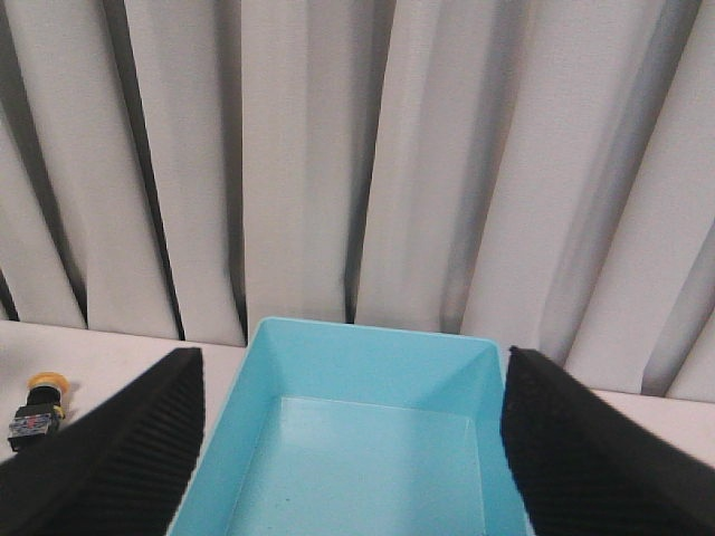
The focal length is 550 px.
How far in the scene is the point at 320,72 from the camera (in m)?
0.461

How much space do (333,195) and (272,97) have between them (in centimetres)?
11.2

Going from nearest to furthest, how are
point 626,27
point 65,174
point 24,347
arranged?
point 626,27, point 65,174, point 24,347

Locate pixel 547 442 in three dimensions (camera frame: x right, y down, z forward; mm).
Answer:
(33, 32, 95)

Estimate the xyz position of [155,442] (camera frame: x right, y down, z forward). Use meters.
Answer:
(-0.032, 0.031, 0.090)

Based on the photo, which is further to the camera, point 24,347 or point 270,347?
point 24,347

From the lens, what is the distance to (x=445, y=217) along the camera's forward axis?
21.31 inches

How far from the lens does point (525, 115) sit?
0.464 meters

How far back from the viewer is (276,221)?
54.6cm

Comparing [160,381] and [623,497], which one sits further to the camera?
[160,381]

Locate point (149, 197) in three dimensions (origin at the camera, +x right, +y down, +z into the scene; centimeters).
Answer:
(-21.7, -6.2, 58.6)

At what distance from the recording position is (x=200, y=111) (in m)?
0.505

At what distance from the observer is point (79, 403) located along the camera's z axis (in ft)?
1.932

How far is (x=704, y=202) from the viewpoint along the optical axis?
0.479 meters

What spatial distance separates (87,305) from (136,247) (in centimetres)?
15.0

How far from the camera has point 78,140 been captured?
52.4cm

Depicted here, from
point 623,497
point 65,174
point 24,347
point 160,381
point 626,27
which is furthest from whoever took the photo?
point 24,347

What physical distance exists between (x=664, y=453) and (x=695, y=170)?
1.572 feet

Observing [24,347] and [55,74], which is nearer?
[55,74]

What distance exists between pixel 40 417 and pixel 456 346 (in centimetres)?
40.9

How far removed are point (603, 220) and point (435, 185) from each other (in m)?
0.169

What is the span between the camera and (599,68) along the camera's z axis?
436 mm

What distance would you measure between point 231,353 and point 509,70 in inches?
17.30
